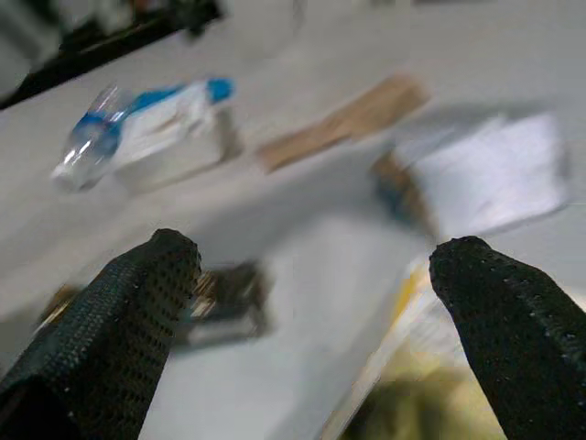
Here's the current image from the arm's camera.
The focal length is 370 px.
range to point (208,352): 8 inches
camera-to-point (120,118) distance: 17 inches
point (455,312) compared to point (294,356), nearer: point (455,312)
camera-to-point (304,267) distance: 8 inches
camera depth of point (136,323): 3 inches
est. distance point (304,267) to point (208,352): 3 inches
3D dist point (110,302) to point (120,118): 17 inches
